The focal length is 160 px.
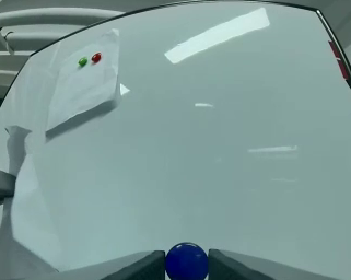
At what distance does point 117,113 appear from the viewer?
29.8cm

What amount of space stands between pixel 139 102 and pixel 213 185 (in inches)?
7.59

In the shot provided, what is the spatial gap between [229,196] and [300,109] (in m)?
0.172

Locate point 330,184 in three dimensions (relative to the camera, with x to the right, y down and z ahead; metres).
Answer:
(0.203, 0.050, 0.158)

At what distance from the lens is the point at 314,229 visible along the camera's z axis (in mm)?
142

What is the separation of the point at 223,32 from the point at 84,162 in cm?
38.1

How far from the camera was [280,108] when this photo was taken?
0.222 metres

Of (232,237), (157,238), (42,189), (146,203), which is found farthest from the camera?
(42,189)

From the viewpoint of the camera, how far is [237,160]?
0.675 feet

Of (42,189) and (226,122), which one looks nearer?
(226,122)

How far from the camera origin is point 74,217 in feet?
0.762

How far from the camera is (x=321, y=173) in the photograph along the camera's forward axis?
16.7 cm

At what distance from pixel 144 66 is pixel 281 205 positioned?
0.346m

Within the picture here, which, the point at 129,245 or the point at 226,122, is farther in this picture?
the point at 226,122

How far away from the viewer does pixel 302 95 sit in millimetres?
222

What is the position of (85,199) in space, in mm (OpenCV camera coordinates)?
(-147, 91, 240)

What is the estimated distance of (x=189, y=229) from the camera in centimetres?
18.2
